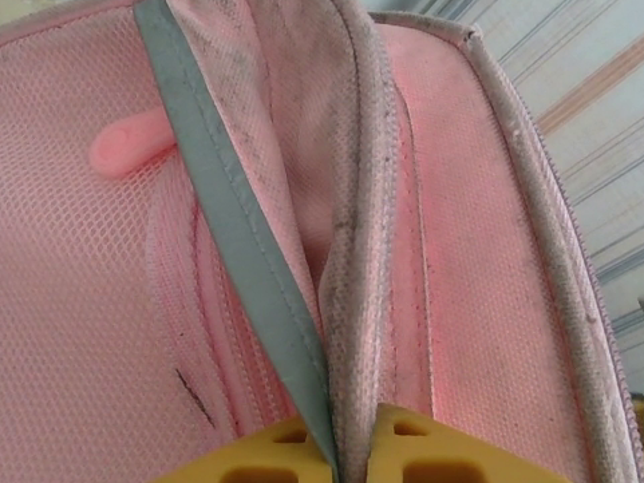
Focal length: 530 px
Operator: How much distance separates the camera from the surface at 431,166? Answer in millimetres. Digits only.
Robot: 121
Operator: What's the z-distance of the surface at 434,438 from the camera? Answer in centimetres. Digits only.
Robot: 7.7
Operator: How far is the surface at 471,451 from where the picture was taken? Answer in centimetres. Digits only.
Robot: 7.2
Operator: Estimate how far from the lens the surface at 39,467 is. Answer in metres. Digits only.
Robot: 0.123
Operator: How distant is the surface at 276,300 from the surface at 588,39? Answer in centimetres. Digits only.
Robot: 76.2
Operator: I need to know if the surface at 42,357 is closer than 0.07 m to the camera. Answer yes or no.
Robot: no
